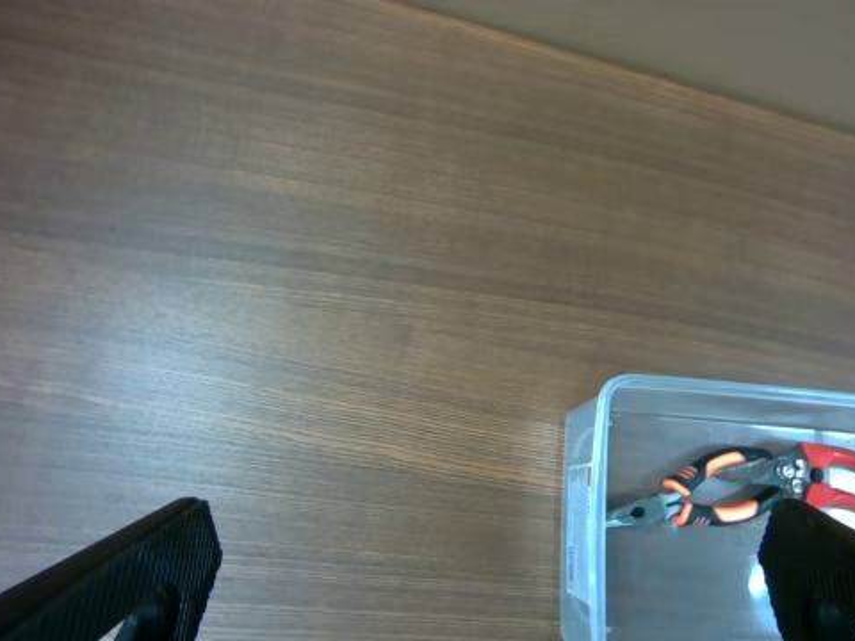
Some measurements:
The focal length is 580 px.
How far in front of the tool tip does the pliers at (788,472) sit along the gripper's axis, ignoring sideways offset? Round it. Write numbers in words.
twenty-seven centimetres
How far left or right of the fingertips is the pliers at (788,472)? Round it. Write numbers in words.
twenty-two centimetres to the right
